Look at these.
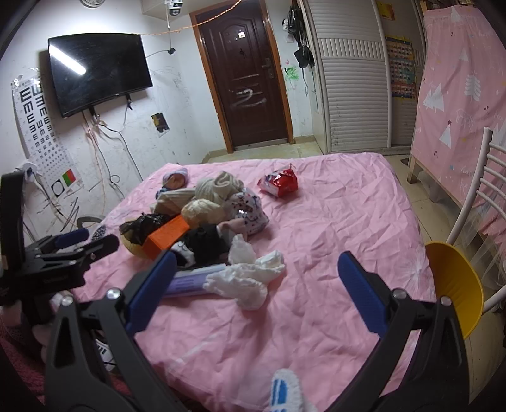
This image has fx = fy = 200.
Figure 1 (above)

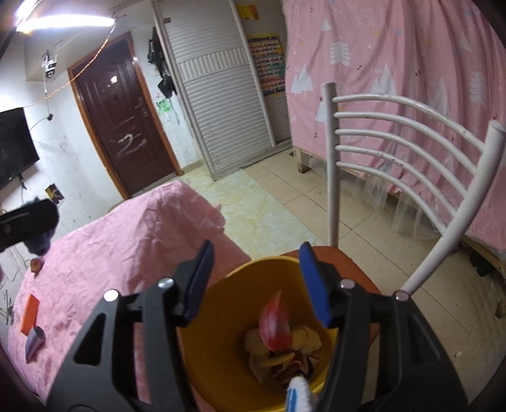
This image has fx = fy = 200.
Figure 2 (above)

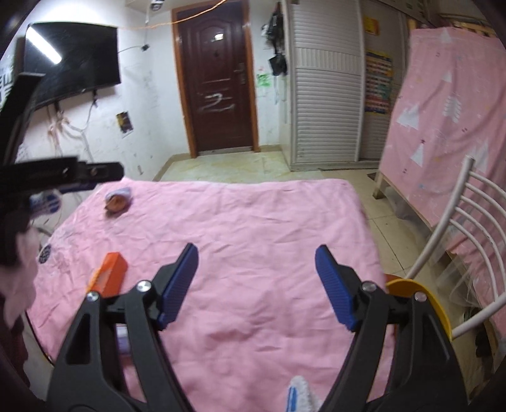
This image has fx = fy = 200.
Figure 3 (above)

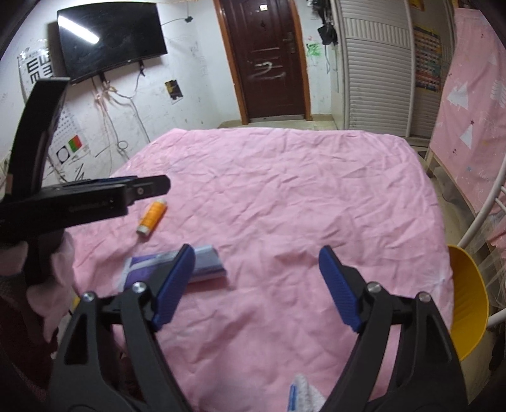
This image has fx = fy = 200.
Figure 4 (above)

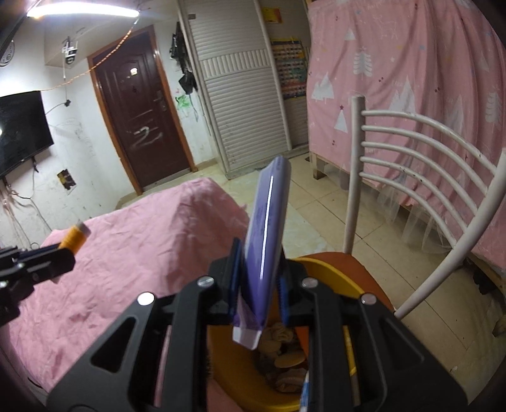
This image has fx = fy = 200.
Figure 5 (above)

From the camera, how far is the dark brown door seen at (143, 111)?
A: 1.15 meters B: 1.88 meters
B: 1.88 meters
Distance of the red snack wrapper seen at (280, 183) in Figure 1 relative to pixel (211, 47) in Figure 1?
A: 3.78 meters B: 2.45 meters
B: 2.45 meters
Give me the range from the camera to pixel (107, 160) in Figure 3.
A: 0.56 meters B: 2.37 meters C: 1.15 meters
C: 1.15 meters
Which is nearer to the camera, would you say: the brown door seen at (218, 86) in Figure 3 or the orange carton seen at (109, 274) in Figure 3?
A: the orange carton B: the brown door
A: the orange carton
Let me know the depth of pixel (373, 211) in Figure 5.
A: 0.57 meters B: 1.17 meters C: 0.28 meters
B: 1.17 meters
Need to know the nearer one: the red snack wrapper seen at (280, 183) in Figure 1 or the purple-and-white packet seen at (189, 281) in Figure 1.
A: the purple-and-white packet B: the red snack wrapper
A: the purple-and-white packet
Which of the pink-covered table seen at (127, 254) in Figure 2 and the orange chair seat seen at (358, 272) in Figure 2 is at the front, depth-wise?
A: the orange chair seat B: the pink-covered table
B: the pink-covered table
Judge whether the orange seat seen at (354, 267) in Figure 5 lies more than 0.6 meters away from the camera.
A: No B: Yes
A: No
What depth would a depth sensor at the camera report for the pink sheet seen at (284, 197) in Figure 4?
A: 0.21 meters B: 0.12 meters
A: 0.21 meters
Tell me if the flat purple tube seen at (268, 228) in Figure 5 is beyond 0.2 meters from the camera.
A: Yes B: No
B: No
